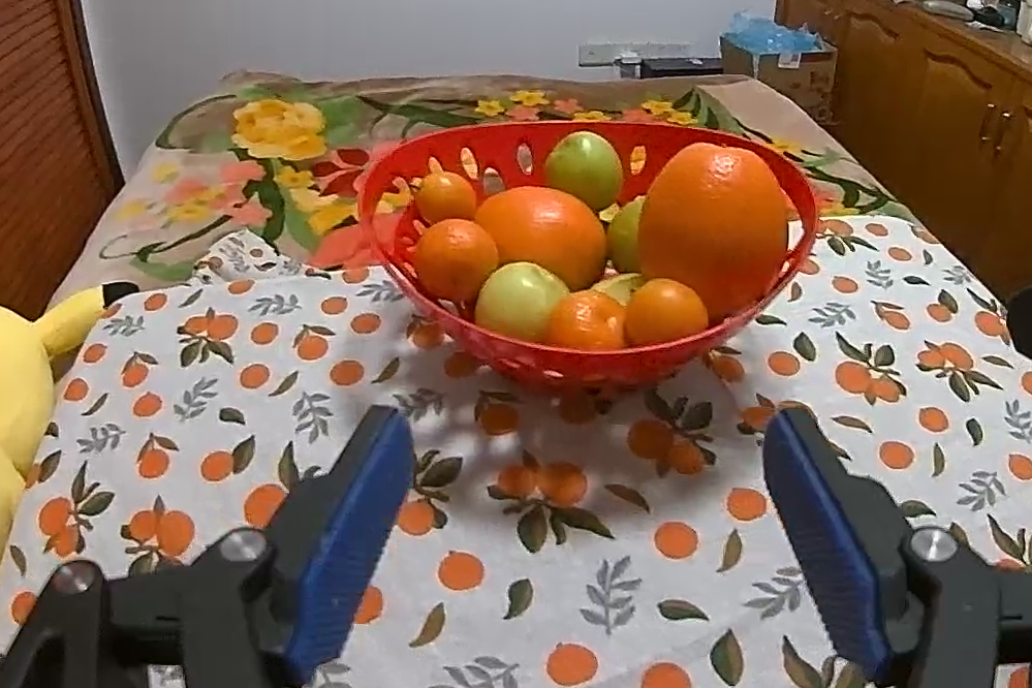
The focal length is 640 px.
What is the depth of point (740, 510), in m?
0.289
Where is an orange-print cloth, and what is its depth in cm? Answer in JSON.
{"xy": [588, 664], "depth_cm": 22.3}
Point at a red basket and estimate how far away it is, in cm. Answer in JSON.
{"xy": [502, 156], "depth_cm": 43.1}
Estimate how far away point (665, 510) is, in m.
0.290
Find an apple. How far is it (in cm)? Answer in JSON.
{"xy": [520, 295], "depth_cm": 31.6}
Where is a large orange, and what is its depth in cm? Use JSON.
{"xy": [714, 216], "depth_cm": 29.0}
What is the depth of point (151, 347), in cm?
35.5
